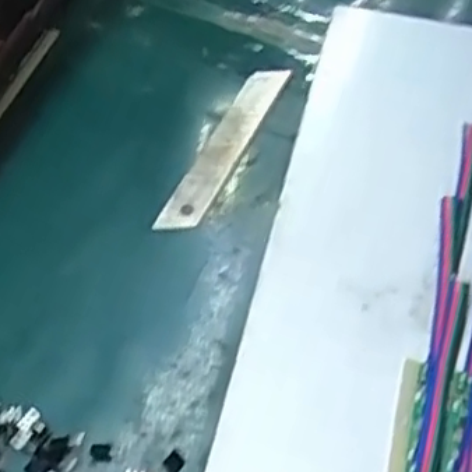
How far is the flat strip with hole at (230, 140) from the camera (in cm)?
36.0
